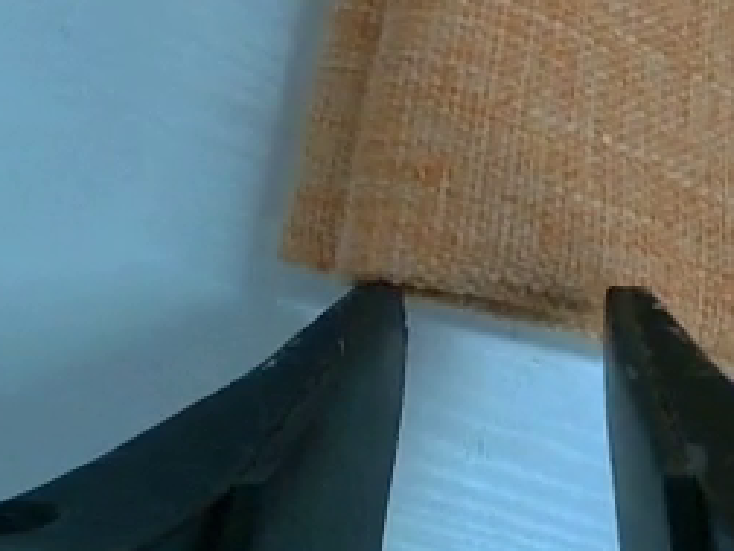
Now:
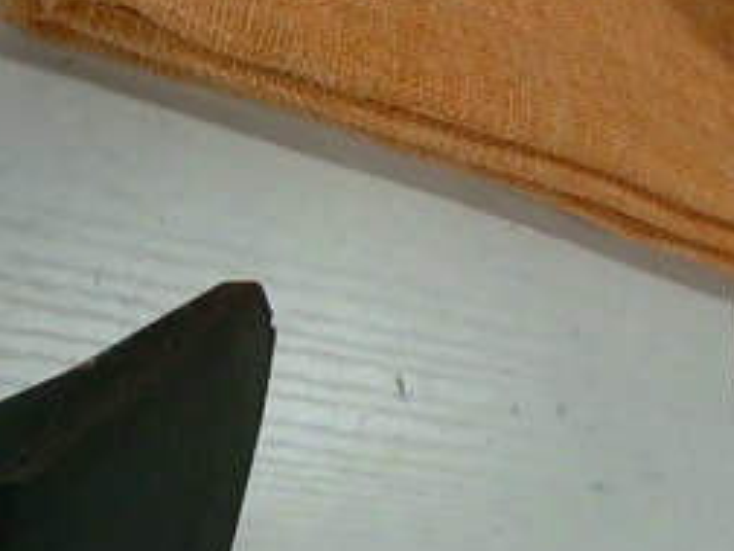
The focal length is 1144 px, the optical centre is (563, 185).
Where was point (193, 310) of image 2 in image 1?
on the gripper
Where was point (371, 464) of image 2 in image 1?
out of view
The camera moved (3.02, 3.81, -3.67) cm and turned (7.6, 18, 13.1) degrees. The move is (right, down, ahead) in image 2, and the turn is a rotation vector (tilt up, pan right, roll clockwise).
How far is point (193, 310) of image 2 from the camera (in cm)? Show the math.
Same point in image 1: it moves with the camera, so can't triangulate
Estimated depth ≈ 13.0 cm
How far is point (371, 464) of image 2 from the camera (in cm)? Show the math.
Same point in image 1: out of view, so can't triangulate
Estimated depth ≈ 23.2 cm
